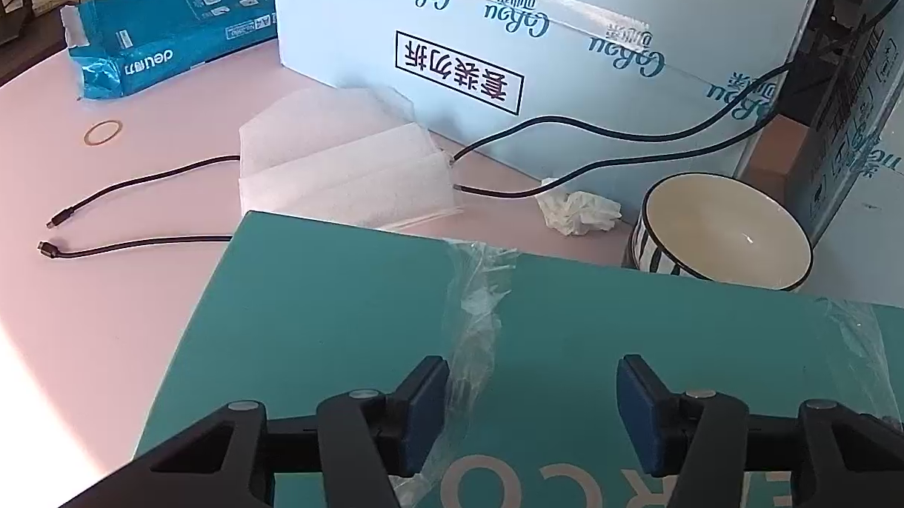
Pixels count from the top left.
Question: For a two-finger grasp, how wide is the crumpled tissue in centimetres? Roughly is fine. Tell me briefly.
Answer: 3 centimetres, roughly.

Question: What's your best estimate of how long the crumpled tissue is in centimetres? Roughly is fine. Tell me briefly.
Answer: Approximately 6 centimetres.

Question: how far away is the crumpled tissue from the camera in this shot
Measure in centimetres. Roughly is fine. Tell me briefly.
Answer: 39 centimetres, roughly.

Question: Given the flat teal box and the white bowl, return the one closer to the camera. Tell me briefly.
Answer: The flat teal box.

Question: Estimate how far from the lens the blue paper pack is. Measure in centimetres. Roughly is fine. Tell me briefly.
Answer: Somewhere near 48 centimetres.

